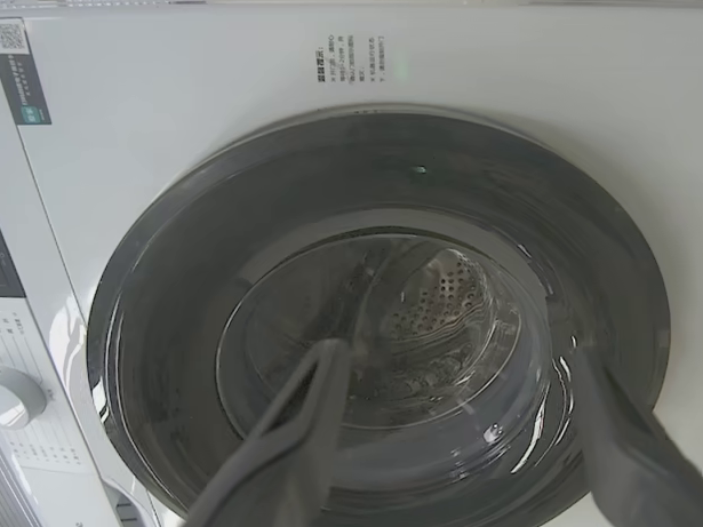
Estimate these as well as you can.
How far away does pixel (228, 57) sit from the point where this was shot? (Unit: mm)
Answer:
About 372 mm.
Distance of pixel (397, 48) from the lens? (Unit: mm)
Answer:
About 365 mm.
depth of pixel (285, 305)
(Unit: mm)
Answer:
About 481 mm.
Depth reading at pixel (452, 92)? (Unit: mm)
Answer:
About 377 mm.
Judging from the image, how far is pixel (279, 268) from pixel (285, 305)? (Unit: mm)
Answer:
About 55 mm.
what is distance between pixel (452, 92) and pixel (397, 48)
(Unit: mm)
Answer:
About 46 mm.
